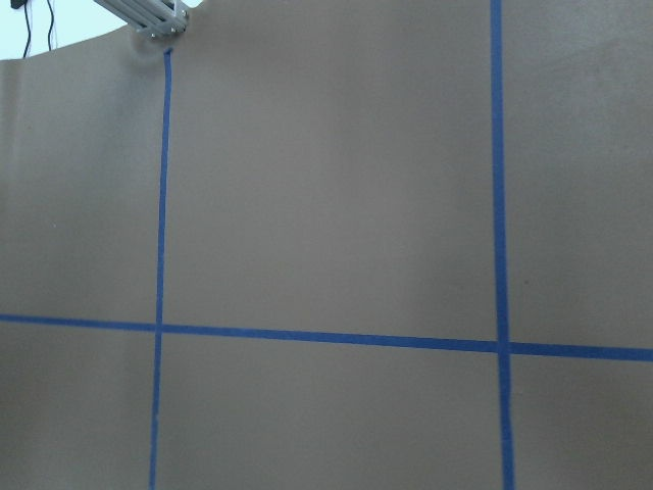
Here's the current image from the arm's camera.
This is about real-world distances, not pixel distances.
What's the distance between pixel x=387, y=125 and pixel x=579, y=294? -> Approximately 237 millimetres.
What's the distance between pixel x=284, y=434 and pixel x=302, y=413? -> Approximately 32 millimetres.
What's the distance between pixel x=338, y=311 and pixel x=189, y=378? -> Approximately 205 millimetres.
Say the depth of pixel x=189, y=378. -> Its depth is about 551 millimetres.
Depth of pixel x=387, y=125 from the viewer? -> Maybe 479 millimetres.
